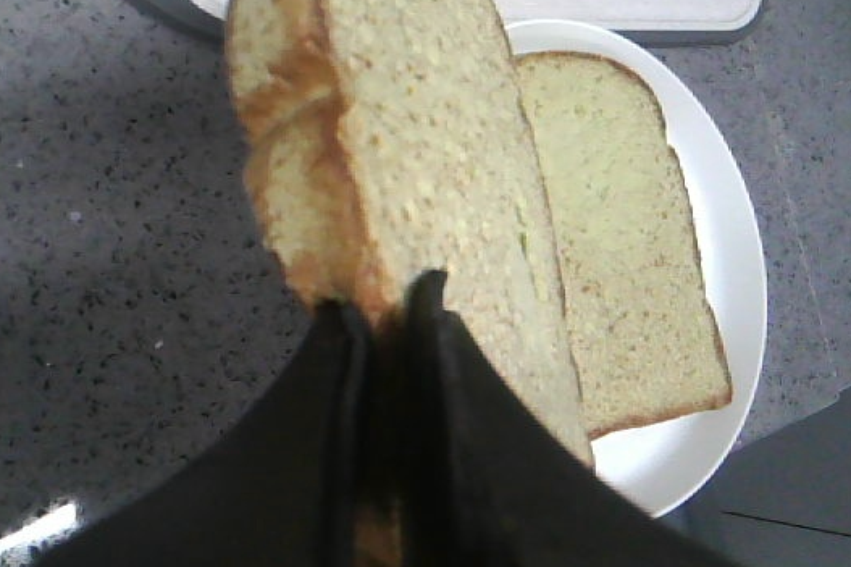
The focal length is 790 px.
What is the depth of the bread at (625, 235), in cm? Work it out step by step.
Physical size ≈ 13.9 cm
Edge pixels: (591, 57), (661, 419)
Apparent size = √((661 - 591)² + (419 - 57)²) = 369 px
Distance from the camera = focal length · physical size / apparent size = 790 · 13.9 / 369 = 29.8 cm
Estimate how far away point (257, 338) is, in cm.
24.4
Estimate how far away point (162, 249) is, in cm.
23.5
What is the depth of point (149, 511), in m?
0.065
